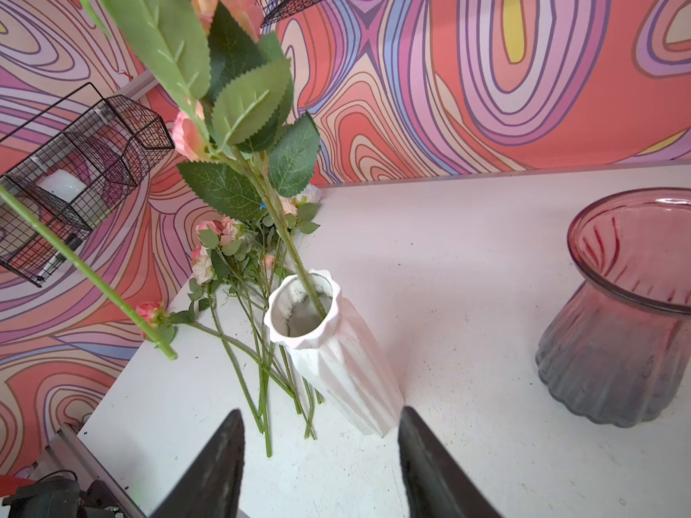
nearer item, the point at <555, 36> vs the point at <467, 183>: point at <555, 36>
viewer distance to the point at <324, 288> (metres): 0.262
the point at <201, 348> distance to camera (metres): 0.573
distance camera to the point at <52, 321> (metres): 0.547
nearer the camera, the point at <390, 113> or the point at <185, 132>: point at <185, 132>
